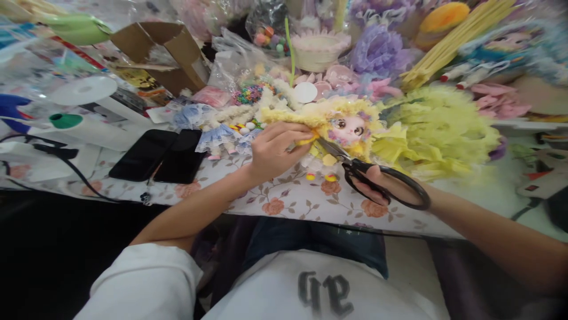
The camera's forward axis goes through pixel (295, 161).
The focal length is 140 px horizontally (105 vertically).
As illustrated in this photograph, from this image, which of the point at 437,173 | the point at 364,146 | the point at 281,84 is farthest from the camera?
the point at 281,84

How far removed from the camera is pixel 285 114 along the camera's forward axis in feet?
0.609

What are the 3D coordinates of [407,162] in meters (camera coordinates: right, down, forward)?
(0.250, 0.002, 0.312)

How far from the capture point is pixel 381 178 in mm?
162

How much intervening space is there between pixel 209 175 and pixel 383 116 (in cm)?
42.4

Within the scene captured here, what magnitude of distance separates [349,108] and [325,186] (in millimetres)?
182

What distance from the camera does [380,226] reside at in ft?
0.844

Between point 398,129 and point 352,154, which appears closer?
point 352,154

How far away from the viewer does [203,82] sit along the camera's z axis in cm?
34.3

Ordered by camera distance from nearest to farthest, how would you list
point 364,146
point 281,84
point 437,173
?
1. point 364,146
2. point 437,173
3. point 281,84

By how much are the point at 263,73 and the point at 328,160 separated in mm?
346

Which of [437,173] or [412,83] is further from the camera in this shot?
[412,83]

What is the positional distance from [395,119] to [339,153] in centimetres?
23.0

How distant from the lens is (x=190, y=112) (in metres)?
0.291

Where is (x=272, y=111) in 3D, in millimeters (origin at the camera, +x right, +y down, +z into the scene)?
(-33, -94, 200)

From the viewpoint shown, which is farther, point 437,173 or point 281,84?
point 281,84

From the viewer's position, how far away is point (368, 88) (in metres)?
0.303

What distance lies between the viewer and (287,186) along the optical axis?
0.894 ft

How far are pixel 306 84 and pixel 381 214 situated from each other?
0.385m

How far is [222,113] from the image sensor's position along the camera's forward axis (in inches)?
12.09

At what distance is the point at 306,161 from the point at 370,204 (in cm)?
17.2

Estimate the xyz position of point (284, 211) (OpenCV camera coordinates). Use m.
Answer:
(-0.021, 0.123, 0.260)

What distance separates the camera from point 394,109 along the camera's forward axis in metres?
0.317
